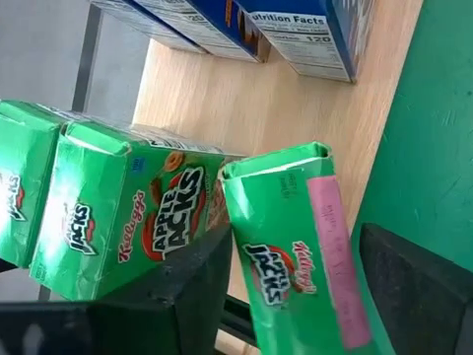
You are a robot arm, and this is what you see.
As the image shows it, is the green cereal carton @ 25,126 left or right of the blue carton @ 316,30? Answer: left
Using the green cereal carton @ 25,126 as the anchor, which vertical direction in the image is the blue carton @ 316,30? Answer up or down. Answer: up
